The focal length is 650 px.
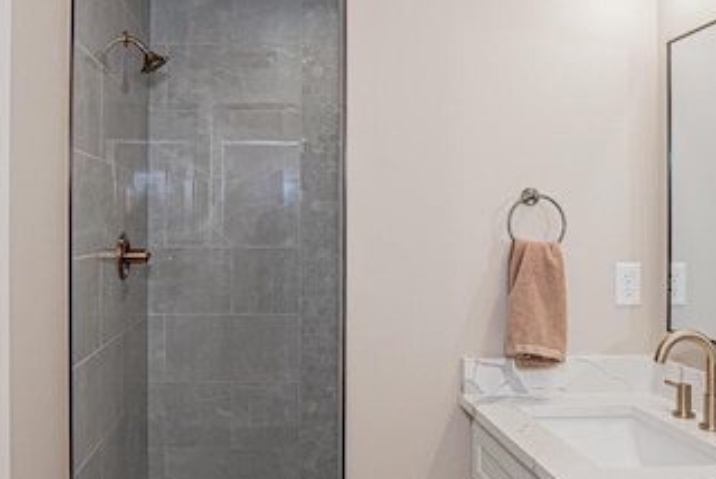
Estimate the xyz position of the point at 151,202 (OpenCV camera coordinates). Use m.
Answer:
(-0.98, -0.18, 3.00)

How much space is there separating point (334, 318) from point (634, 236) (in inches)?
59.2

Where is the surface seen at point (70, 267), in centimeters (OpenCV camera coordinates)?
(-86, 8, 187)

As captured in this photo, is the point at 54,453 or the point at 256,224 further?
the point at 256,224

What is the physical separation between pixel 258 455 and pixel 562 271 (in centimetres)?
185

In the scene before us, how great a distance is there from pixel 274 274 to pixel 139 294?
0.63m

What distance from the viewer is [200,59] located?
302 centimetres

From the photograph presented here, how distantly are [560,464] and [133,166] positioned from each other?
2.04m

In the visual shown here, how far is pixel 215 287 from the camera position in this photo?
10.1ft

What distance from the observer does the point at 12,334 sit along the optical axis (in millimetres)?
1424

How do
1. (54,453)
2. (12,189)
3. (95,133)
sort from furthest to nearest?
1. (95,133)
2. (54,453)
3. (12,189)

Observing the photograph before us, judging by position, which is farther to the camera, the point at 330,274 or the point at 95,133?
the point at 330,274

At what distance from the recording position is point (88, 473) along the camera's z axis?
80.7 inches

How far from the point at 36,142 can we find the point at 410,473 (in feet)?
4.56

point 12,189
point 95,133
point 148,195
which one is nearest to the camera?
point 12,189

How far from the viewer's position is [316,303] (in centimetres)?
314

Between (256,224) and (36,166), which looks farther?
(256,224)

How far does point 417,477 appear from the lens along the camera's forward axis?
1.97 meters

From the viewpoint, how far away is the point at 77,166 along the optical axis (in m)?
1.91

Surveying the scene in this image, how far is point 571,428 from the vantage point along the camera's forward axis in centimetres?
184

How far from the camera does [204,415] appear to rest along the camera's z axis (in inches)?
121

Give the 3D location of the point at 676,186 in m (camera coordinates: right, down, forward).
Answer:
(0.88, -0.15, 1.91)

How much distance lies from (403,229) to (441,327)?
31 cm
